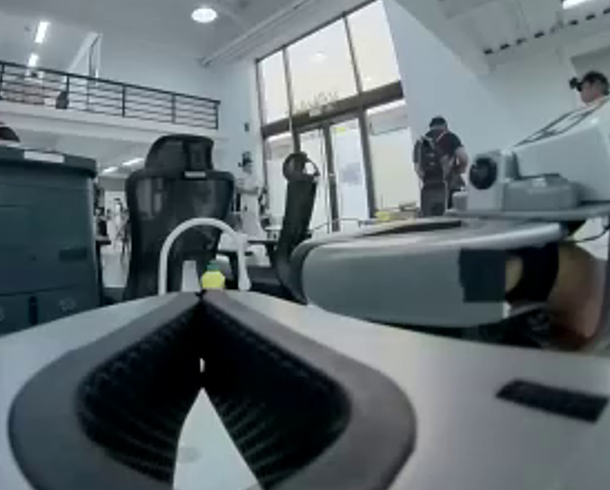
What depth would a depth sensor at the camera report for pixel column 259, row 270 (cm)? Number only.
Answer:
195
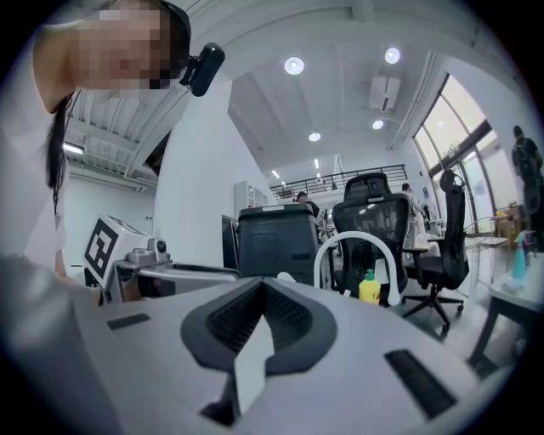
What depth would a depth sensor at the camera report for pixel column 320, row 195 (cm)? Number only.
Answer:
550
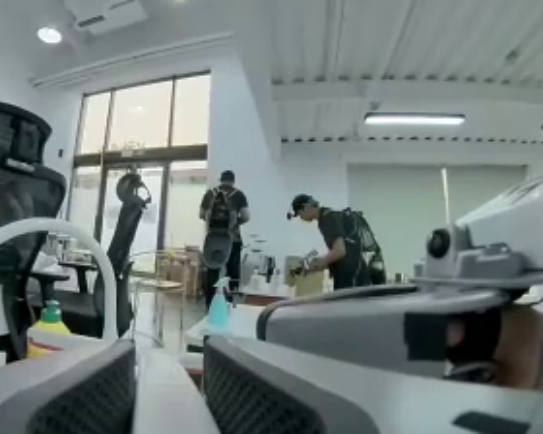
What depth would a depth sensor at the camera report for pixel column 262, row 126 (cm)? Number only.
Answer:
372
